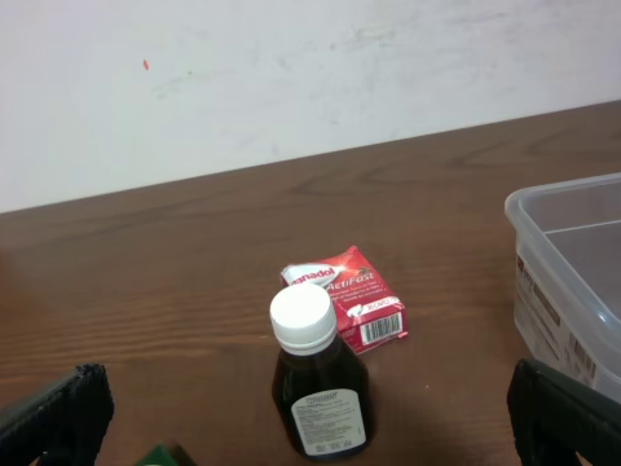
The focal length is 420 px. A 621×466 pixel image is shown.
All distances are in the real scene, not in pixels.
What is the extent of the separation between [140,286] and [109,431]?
0.536ft

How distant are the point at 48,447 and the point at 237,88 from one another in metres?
0.538

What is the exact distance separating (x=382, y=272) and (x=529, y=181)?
20.8 cm

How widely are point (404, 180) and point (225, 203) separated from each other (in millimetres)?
226

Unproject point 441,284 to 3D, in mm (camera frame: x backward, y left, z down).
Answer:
(-350, -108, 42)

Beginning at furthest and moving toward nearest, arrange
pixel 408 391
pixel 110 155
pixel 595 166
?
1. pixel 110 155
2. pixel 595 166
3. pixel 408 391

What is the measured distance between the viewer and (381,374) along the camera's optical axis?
288 mm

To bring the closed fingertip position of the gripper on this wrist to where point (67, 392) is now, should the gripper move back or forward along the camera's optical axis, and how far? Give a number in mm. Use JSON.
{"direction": "back", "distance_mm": 17}

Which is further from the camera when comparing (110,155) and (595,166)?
(110,155)

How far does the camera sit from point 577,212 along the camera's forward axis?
262 mm

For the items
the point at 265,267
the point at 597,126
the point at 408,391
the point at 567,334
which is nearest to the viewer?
the point at 567,334

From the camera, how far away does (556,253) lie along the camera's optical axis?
21.2 centimetres

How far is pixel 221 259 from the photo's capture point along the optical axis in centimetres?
43.9

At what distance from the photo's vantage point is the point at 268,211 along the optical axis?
0.503m

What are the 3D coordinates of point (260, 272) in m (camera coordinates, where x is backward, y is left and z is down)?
(-0.407, 0.048, 0.038)

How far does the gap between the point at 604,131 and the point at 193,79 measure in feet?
1.713

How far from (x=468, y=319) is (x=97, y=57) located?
0.534 meters

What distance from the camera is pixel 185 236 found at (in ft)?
1.611

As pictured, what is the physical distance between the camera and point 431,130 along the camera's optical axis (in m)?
0.595

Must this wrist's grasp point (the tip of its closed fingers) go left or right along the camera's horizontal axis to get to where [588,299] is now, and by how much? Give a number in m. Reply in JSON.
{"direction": "right", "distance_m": 0.126}

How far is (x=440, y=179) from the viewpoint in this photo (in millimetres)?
494

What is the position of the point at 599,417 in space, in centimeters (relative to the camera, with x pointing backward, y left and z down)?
(-6.8, -4.7, 3.0)

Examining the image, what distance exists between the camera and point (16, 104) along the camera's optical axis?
0.562 metres

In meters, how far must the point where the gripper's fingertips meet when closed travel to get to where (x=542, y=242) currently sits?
0.180

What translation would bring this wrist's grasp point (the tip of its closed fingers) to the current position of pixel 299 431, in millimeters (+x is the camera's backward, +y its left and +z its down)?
(-132, 2, 74)

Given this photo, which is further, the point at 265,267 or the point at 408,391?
the point at 265,267

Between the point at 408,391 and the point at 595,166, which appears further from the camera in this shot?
the point at 595,166
